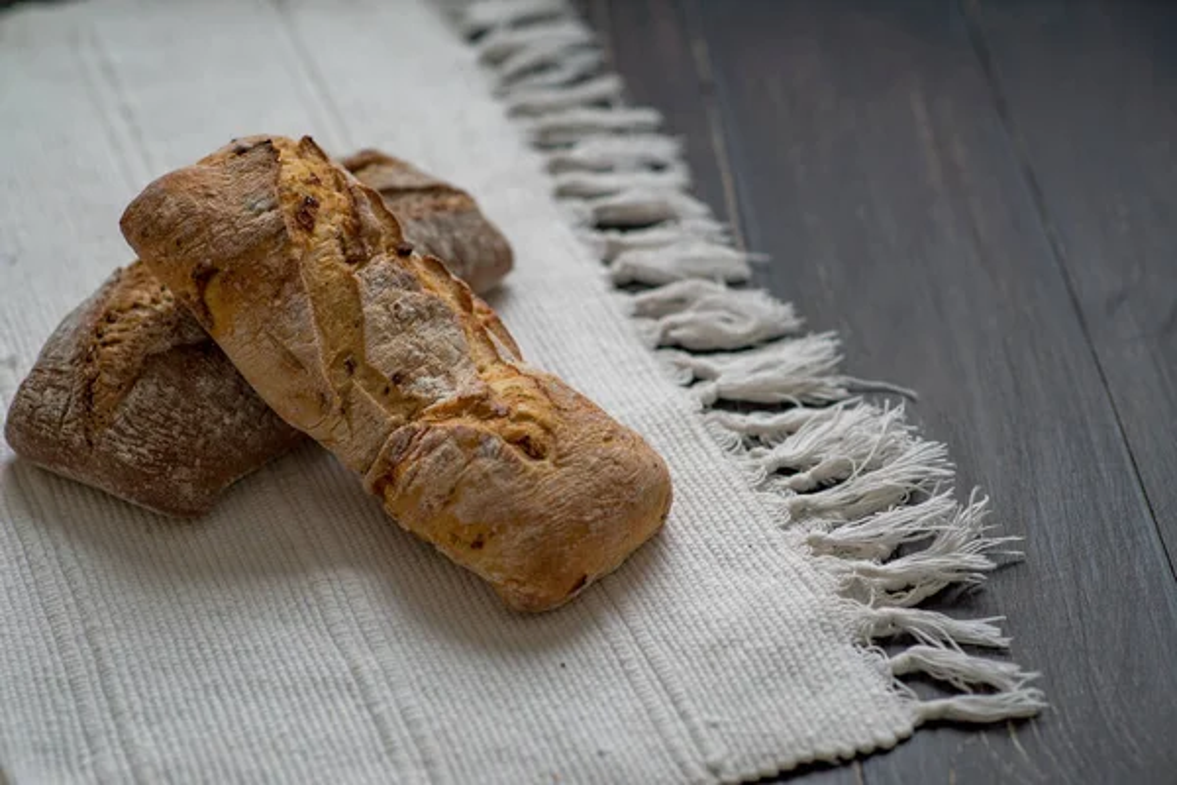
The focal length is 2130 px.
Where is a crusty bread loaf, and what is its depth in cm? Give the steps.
Pixel: (397, 369)
Edge pixels: (173, 173), (620, 562)
Apparent size = √((620 − 173)² + (562 − 173)²) = 593 px
Actual size ≈ 22.0 cm
Distance = focal length × actual size ÷ apparent size = 2130 × 22.0 ÷ 593 = 79.0 cm
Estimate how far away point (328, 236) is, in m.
0.807
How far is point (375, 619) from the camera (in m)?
0.785
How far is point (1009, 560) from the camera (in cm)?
81.6
